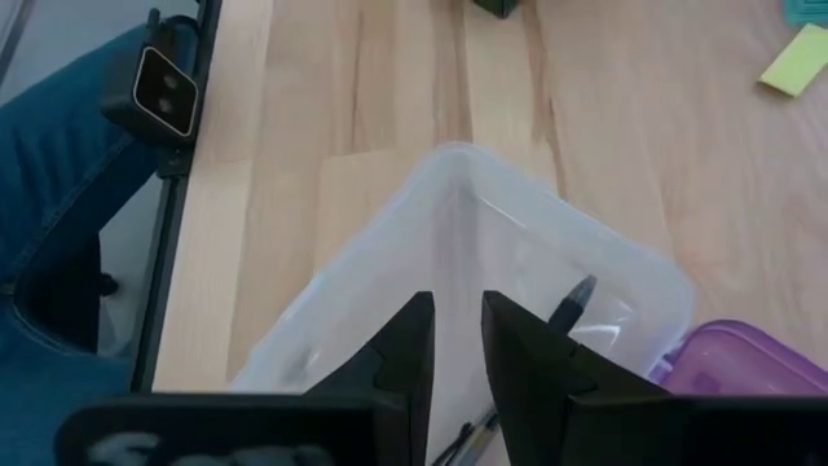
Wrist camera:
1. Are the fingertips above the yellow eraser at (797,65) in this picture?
No.
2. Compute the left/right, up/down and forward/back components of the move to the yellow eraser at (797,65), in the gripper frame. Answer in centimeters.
right by 18.8, then up by 6.2, then forward by 13.7
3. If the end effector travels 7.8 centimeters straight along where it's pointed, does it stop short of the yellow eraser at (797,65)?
Yes.
